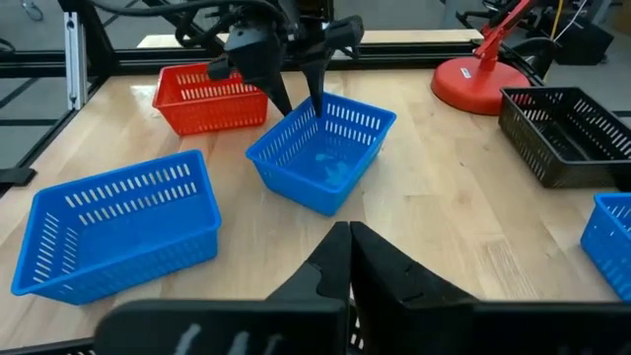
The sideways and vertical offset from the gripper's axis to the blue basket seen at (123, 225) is 21.2 centimeters left and 10.4 centimeters down.
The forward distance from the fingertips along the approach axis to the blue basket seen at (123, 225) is 19.7 centimeters.
